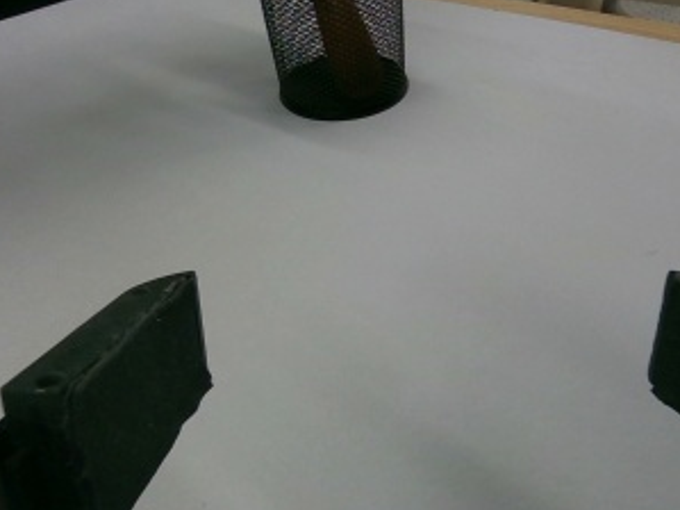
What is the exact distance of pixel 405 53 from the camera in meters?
0.356

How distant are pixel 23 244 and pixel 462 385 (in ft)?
0.694

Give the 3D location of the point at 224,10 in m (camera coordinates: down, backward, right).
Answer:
(-0.226, -0.467, -0.106)

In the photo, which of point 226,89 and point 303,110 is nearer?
point 303,110

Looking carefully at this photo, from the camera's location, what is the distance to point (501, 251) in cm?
20.3

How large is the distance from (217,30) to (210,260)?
288 millimetres

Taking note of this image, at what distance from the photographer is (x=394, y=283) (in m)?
0.197

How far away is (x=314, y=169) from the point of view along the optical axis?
0.859ft

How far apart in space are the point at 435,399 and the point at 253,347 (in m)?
0.069

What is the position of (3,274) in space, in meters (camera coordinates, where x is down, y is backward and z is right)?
(0.009, -0.231, -0.148)

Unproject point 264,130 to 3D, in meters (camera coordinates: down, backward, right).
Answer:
(-0.073, -0.296, -0.043)

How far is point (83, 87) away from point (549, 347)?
36.0 cm

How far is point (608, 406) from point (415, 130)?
0.180 meters

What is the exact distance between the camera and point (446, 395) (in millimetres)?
159

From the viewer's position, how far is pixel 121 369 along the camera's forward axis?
6.9cm

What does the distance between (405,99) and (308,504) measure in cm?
24.2

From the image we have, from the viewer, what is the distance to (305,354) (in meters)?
0.179

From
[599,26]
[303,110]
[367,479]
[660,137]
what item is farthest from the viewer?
[599,26]

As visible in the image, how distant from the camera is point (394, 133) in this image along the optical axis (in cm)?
27.9

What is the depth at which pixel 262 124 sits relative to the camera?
0.302 meters

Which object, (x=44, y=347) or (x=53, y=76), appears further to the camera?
(x=53, y=76)

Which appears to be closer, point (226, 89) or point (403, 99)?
point (403, 99)

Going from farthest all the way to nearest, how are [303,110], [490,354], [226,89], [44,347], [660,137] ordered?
[226,89] > [303,110] > [660,137] > [44,347] > [490,354]
